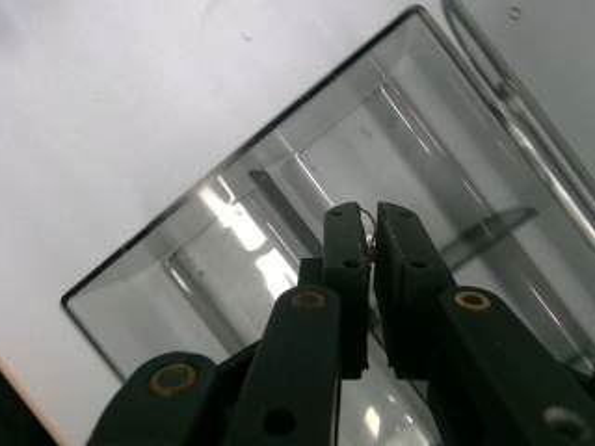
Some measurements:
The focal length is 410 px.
Question: Hey, which is nearer the camera, the spot at pixel (387, 229) or the spot at pixel (370, 381)?
Answer: That would be the spot at pixel (387, 229).

Question: Estimate depth: the spot at pixel (530, 314). Use meters. Round it.
Answer: Roughly 0.13 m.

Question: how far away is the spot at pixel (15, 372) from the camera in this shot
Use meters. Round it.
Answer: That's 0.18 m.

Question: If I'm looking through this camera, how far away is the spot at pixel (569, 305) (meters)? Round it.
Answer: Looks like 0.13 m.

